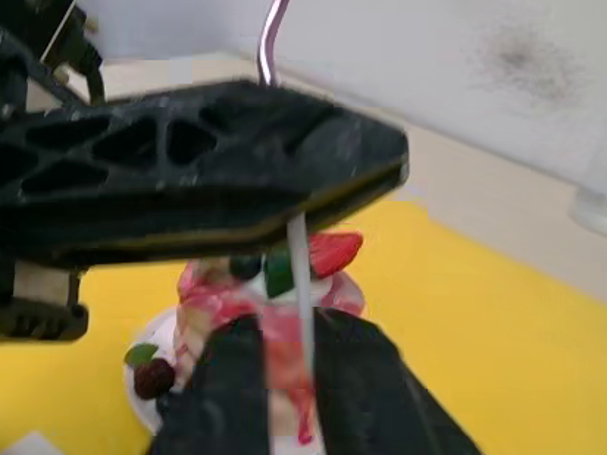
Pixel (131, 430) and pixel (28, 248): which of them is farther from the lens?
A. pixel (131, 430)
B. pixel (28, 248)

A. pixel (131, 430)

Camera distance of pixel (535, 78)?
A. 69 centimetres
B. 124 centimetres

A. 69 centimetres

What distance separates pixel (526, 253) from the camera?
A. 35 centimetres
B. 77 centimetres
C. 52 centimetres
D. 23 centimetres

C. 52 centimetres

